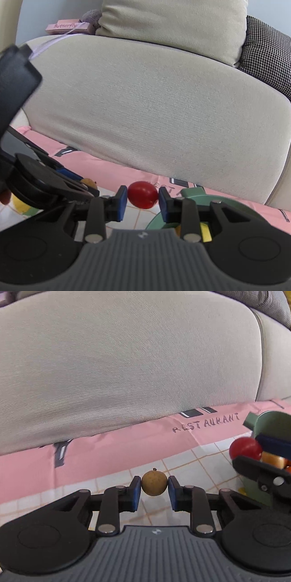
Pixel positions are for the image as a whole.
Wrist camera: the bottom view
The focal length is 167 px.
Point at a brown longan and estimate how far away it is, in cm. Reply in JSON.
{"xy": [154, 483], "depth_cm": 14.1}
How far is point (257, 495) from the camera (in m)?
0.156
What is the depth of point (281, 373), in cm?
42.5
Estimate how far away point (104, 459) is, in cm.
23.5
